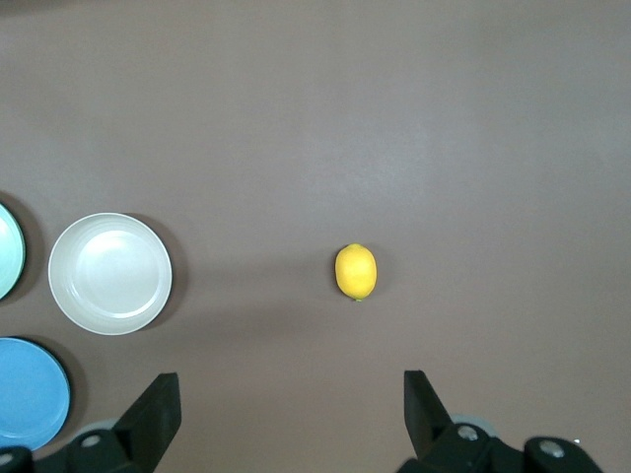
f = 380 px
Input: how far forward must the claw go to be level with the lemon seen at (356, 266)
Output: Approximately 41.0 centimetres.
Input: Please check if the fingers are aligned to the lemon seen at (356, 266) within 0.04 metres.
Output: No.
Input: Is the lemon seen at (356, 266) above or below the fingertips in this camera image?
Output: Above.
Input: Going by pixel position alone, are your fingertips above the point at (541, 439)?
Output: Yes.
